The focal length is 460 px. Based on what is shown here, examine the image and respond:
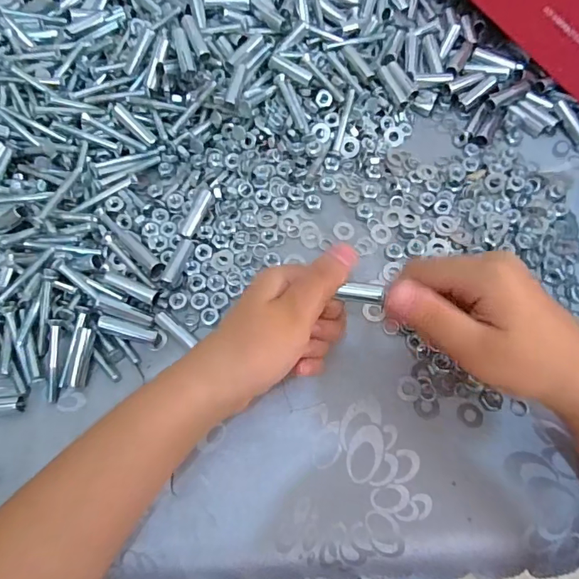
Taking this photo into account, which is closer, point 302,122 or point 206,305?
point 206,305

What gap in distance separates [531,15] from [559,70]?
5.6 cm

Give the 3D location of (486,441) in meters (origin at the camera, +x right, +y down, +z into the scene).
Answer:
(0.126, 0.099, 0.300)

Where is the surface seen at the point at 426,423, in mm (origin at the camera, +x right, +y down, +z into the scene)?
(89, 88, 304)

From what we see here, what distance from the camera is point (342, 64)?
0.411 meters

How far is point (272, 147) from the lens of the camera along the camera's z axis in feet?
1.280

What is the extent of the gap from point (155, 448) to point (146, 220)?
19.1 centimetres

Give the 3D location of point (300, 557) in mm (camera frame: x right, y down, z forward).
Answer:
(6, 160, 269)

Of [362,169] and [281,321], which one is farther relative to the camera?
[362,169]

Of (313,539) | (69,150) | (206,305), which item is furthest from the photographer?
(69,150)

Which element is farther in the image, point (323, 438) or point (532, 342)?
point (323, 438)

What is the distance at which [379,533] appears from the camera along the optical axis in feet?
0.898

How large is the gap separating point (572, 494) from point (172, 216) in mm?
331

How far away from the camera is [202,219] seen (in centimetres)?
36.1

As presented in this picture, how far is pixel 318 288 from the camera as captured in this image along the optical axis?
0.253 m

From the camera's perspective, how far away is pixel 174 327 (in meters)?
0.323

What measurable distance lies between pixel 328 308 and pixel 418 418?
0.102 meters

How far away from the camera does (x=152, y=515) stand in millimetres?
270

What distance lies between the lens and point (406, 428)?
0.989 ft

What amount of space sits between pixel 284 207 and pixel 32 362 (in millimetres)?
215

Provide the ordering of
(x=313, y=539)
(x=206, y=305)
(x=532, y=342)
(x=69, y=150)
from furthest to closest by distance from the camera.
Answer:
(x=69, y=150) > (x=206, y=305) > (x=313, y=539) > (x=532, y=342)

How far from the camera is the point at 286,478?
0.941 ft

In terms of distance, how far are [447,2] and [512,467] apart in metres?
0.443
